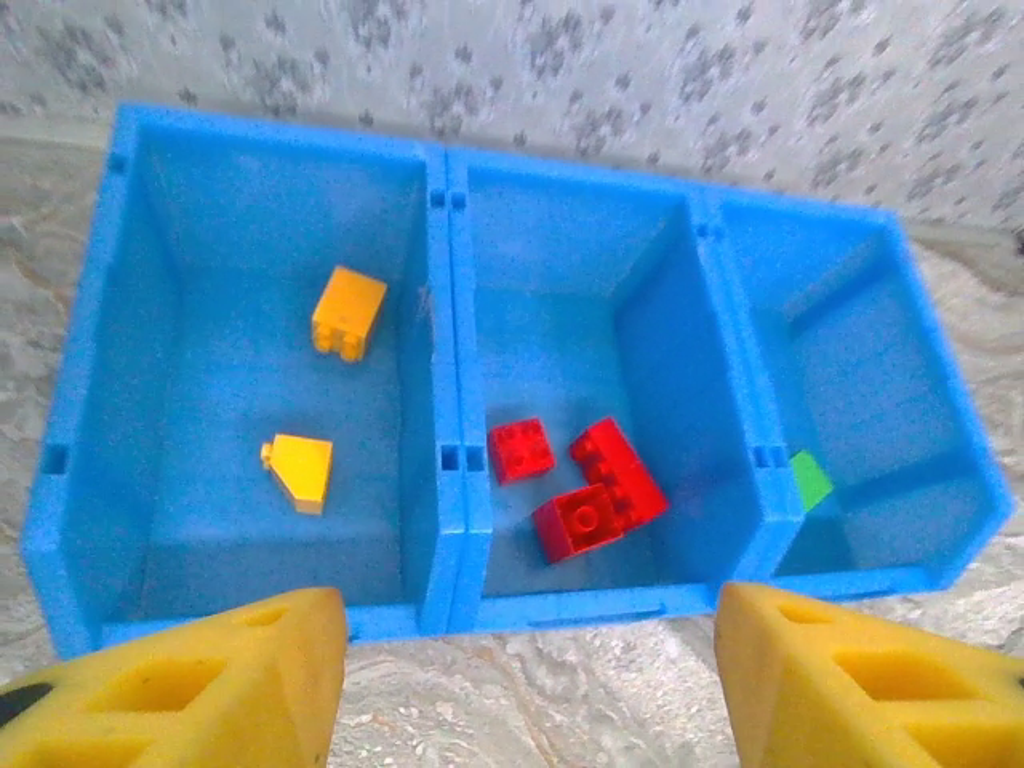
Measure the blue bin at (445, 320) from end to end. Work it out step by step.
Actual size ≈ 45.2 cm
Edges: (58, 383), (944, 340)
Size in the image = √((944 - 58)² + (383 - 340)²) = 887 px
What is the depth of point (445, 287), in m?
0.294
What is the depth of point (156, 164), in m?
0.304
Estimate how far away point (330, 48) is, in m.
0.396
